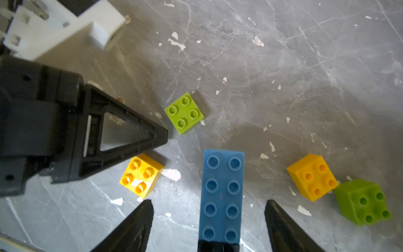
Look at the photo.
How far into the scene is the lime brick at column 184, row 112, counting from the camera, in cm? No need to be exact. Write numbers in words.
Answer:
fifteen centimetres
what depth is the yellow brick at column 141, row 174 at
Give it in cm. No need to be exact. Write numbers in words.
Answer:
fifteen centimetres
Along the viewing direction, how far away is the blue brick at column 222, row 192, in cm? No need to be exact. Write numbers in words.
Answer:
nine centimetres
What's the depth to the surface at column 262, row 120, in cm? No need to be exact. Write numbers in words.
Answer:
seventeen centimetres
